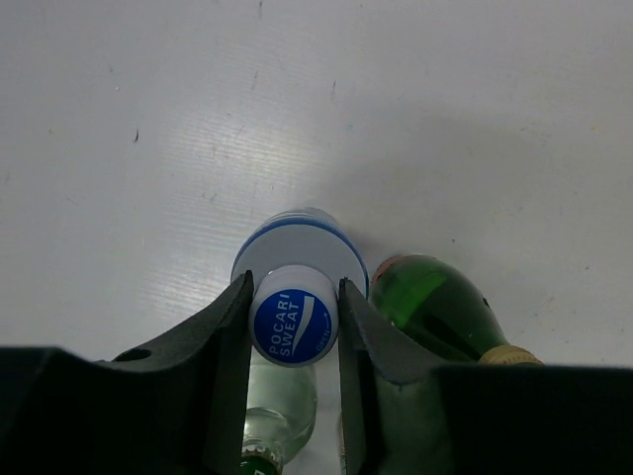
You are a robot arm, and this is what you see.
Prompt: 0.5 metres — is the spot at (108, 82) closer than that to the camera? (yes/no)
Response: Yes

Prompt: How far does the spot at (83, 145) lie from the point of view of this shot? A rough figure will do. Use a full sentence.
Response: From the lens, the spot at (83, 145) is about 0.31 metres away.

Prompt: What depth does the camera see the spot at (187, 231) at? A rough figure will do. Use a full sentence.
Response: The camera is separated from the spot at (187, 231) by 0.32 metres.

